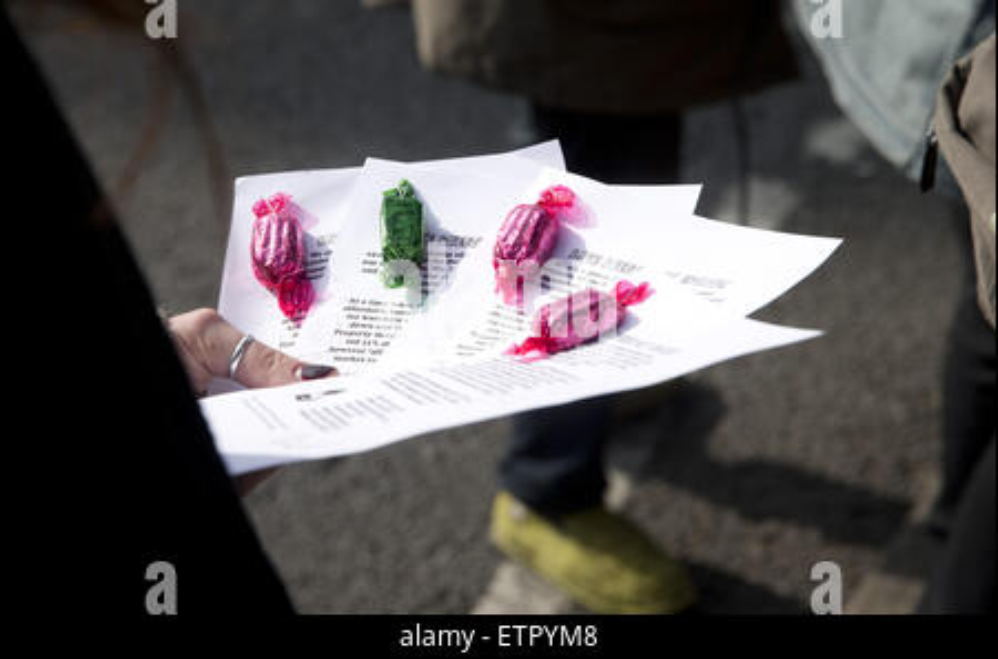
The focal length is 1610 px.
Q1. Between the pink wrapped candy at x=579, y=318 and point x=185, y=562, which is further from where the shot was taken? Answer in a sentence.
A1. Given point x=185, y=562 and the pink wrapped candy at x=579, y=318, the farther one from the lens is the pink wrapped candy at x=579, y=318.

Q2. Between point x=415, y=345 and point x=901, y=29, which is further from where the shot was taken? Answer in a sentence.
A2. Given point x=901, y=29 and point x=415, y=345, the farther one from the lens is point x=901, y=29.

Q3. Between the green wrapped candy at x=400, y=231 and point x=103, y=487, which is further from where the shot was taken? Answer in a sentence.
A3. Given point x=103, y=487 and the green wrapped candy at x=400, y=231, the farther one from the lens is the green wrapped candy at x=400, y=231.

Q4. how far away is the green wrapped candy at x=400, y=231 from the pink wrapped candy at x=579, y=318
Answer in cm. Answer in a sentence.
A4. As the crow flies, the pink wrapped candy at x=579, y=318 to the green wrapped candy at x=400, y=231 is 7.6 cm.

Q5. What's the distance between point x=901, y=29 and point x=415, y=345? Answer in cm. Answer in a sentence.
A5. The distance separating point x=901, y=29 and point x=415, y=345 is roughly 29.4 cm.

